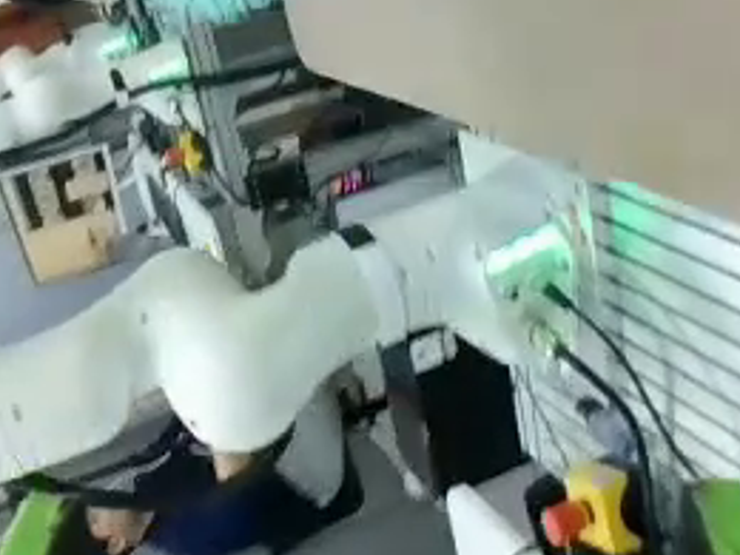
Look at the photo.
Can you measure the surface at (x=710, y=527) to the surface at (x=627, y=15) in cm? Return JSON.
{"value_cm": 44.6}
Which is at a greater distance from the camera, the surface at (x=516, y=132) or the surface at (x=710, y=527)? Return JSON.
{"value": "surface at (x=516, y=132)"}
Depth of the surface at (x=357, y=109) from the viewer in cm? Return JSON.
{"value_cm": 303.2}
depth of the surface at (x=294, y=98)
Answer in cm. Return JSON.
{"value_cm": 298.0}
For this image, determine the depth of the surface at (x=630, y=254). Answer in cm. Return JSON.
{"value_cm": 86.5}
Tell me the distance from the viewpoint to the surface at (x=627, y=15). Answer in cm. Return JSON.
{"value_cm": 52.2}
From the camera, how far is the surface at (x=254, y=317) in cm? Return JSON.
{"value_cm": 87.1}
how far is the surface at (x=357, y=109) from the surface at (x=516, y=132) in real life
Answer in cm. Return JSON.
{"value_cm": 239.2}
